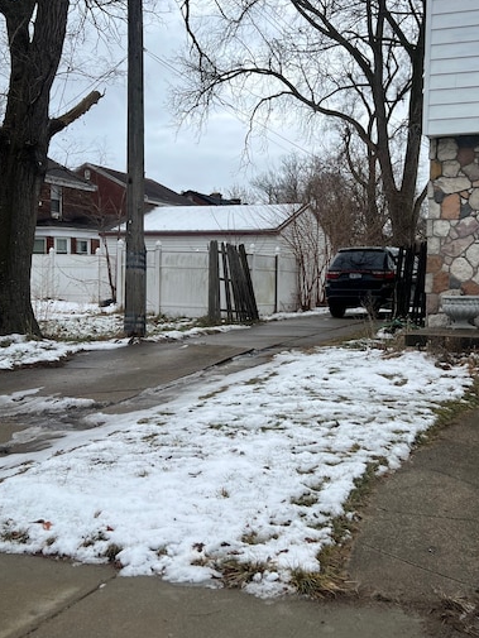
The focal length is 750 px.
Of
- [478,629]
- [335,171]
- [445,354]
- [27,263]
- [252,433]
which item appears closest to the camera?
[478,629]

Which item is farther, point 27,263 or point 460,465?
point 27,263

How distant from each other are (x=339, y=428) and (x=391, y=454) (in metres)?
0.62

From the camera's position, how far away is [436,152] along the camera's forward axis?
381 inches

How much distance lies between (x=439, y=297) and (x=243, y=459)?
19.0ft

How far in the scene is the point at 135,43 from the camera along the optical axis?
40.7 ft

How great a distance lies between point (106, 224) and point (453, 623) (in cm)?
3077

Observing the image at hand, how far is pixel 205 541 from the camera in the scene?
139 inches

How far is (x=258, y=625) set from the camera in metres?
2.90

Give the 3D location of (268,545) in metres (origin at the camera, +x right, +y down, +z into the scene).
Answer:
(0.14, 1.05, 3.50)

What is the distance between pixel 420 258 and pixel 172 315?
716cm

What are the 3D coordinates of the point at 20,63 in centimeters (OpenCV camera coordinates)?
(-333, -390, 1153)

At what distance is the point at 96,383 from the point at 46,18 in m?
6.36

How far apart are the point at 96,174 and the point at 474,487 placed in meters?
40.4

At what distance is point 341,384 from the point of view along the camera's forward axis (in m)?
7.14

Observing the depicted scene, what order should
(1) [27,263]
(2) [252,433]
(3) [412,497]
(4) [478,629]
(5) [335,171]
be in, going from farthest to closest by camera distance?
1. (5) [335,171]
2. (1) [27,263]
3. (2) [252,433]
4. (3) [412,497]
5. (4) [478,629]

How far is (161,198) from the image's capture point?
145 feet

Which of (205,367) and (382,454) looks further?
(205,367)

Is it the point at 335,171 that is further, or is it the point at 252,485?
the point at 335,171

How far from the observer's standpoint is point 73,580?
131 inches

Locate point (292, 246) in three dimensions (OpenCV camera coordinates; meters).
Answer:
(1.58, -2.13, 22.22)

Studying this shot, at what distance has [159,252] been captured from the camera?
19069 mm

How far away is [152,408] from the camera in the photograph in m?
6.89
